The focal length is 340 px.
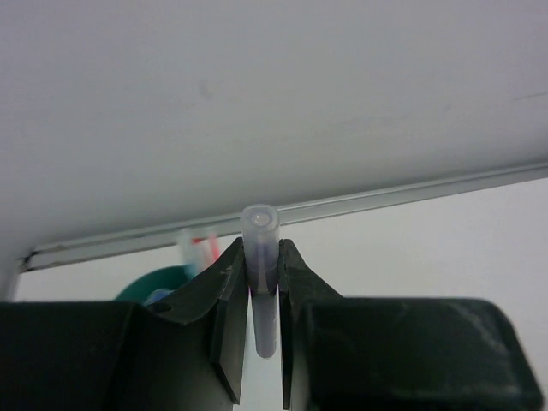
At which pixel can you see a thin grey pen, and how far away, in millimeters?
[259, 282], 130 millimeters

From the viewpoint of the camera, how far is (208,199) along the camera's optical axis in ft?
1.830

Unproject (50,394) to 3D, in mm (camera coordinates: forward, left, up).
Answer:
(30, 20, -17)

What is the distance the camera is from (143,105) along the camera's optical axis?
41.1cm

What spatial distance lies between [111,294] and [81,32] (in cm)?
31.5

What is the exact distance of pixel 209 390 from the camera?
0.234ft

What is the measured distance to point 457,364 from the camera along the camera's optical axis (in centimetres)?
3.1

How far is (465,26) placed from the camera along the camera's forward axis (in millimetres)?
447

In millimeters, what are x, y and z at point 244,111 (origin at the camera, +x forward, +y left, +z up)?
(456, 44, 134)

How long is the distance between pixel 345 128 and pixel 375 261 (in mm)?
210

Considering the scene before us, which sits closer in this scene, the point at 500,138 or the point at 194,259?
the point at 194,259

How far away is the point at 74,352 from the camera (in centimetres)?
3.2

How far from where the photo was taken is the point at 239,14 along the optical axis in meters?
0.365

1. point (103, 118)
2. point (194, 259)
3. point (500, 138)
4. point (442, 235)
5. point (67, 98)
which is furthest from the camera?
point (500, 138)

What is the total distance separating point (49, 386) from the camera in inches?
1.18

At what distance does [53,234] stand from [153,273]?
0.879ft

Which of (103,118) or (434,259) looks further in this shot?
(434,259)
